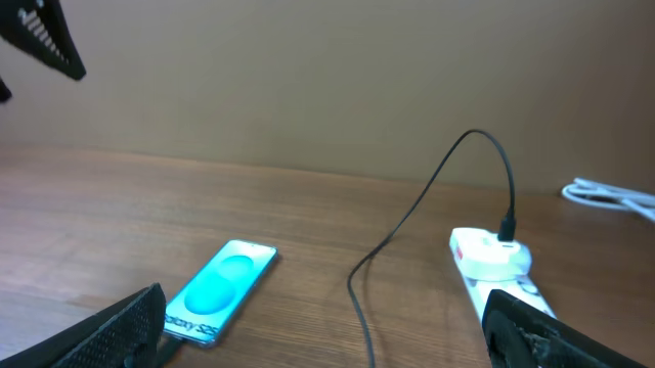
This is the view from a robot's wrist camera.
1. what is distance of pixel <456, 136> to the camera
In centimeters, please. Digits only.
58.1
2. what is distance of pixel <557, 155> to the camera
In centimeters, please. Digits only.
56.6
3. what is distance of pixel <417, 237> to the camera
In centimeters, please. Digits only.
45.9
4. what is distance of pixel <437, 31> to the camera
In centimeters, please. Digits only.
51.7
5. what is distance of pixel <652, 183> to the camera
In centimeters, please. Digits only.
55.8
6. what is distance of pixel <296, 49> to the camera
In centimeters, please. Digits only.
56.6
